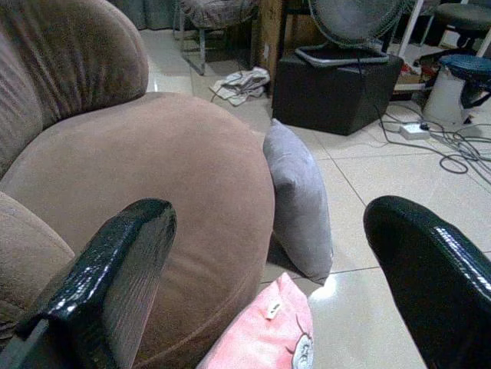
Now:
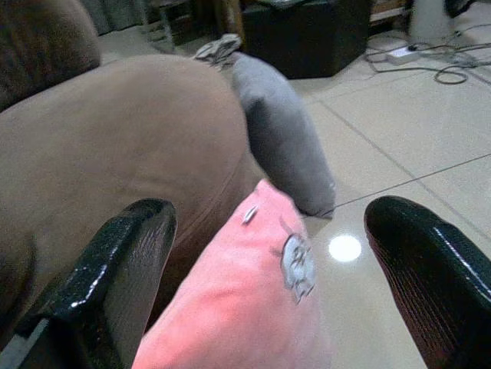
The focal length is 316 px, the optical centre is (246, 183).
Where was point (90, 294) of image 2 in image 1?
on the gripper
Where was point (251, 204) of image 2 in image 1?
[274, 297]
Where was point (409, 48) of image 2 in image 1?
[421, 127]
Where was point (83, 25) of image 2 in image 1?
[140, 60]
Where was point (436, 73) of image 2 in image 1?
[441, 157]
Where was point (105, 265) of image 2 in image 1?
on the gripper
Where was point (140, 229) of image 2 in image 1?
on the gripper
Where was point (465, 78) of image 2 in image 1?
[465, 169]
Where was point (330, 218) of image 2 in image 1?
[322, 284]
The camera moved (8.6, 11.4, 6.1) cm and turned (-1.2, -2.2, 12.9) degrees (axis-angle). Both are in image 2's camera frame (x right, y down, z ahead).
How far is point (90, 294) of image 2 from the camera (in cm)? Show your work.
Match in image 1: it moves with the camera, so can't triangulate
Depth by eye ~ 5.8 cm
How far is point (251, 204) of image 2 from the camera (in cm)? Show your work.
Match in image 1: (274, 297)
Lens distortion: small
With the camera's turn undone = (274, 297) rotated by (1.2, 2.2, -12.9) degrees = (310, 280)
Shift in y = 280 - 204 = 76 px
Pixels from centre = 280 - 183 = 97 px
Depth = (focal length * move down - pixels from centre * move ahead) / shift = (316 * 11.4 - 97 * 6.1) / 76 = (3602.4 - 591.7) / 76 = 3010.7 / 76 = 39.6 cm
